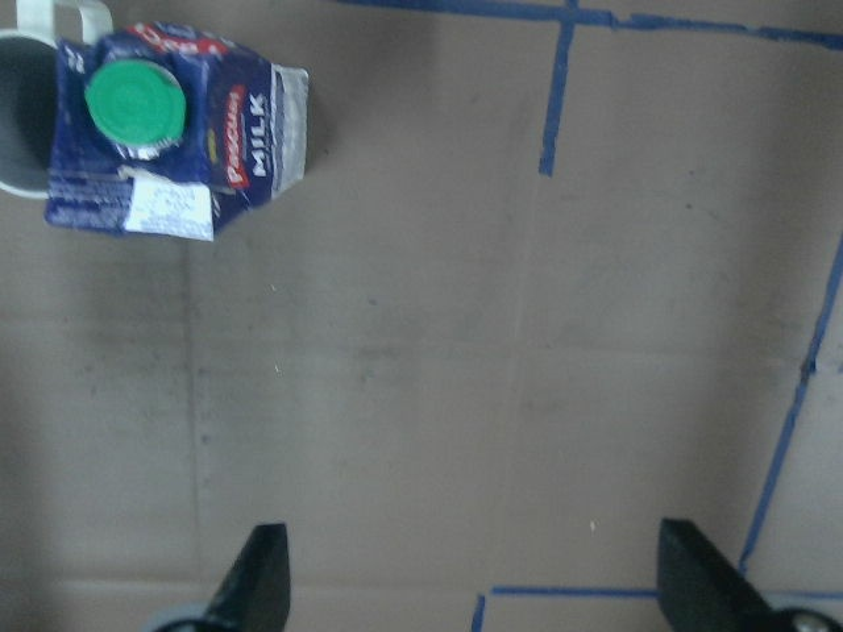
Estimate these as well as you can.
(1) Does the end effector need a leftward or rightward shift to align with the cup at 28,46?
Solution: Left
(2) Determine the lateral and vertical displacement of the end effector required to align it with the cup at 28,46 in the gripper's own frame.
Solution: Left: 0.217 m, up: 0.181 m
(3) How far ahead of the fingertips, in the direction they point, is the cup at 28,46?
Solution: 0.170 m
